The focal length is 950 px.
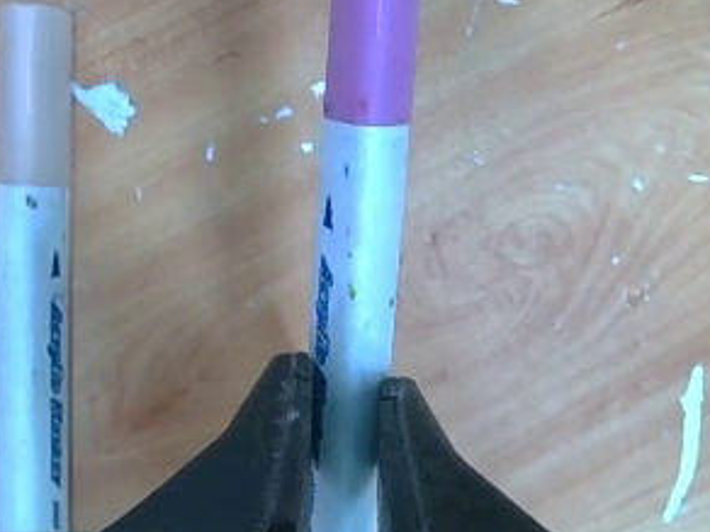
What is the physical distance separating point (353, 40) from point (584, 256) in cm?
8.4

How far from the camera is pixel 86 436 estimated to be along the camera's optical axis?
176 millimetres

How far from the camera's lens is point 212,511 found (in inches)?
3.44

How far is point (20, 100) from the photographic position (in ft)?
0.526

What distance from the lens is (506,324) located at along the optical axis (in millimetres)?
191

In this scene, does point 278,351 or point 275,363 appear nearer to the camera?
point 275,363

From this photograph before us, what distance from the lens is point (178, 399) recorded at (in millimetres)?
179

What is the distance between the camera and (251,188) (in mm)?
178

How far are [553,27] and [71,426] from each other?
0.391ft

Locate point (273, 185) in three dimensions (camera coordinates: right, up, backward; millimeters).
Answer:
(-15, 15, -179)

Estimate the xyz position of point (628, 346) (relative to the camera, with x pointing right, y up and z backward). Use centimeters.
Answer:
(5.7, -1.7, -19.7)

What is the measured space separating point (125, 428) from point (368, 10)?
0.093 m

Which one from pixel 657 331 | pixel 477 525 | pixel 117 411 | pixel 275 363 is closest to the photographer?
pixel 477 525

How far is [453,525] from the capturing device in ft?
0.279

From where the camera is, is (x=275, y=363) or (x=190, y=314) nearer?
(x=275, y=363)

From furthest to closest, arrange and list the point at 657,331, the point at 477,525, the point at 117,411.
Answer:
the point at 657,331, the point at 117,411, the point at 477,525

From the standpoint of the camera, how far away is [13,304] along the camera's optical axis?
0.163 metres

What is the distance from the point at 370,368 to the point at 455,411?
56 millimetres

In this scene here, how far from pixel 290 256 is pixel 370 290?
0.154 feet

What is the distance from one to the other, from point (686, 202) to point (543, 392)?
0.049 metres

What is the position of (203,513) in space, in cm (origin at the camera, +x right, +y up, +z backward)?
(-1.4, -2.3, -8.7)

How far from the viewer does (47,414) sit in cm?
16.6

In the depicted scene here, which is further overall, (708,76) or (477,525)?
(708,76)
